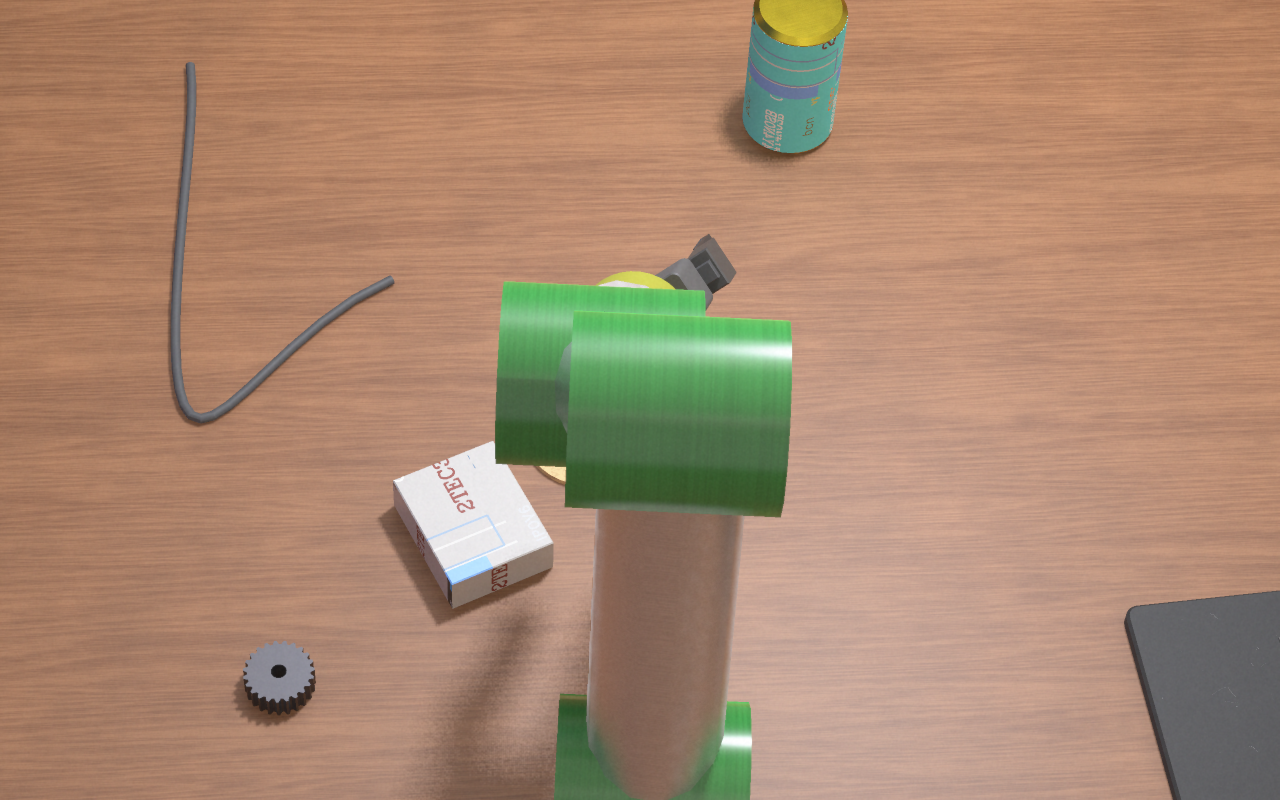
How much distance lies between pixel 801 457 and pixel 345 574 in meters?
0.315

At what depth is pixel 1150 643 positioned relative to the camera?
1.915 meters

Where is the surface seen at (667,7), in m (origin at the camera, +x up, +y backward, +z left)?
(0.293, -2.240, -0.021)

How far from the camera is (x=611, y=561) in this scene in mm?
1491

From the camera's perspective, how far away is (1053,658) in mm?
1920

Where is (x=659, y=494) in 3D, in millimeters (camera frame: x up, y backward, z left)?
(-45, -1425, -9)

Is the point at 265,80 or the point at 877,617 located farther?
the point at 265,80

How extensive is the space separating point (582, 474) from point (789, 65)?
726 mm

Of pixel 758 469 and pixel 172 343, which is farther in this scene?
pixel 172 343

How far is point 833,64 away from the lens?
2094mm

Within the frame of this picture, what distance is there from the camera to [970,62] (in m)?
2.219

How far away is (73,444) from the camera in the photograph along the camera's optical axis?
78.28 inches

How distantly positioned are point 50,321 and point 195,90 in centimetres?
22.4

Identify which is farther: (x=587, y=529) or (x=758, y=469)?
(x=587, y=529)

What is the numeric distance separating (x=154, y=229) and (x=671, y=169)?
1.210 ft

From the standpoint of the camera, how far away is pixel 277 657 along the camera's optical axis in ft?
6.167

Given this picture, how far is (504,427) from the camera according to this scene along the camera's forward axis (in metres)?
1.527

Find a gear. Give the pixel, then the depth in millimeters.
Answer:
[279, 678], 1871 millimeters
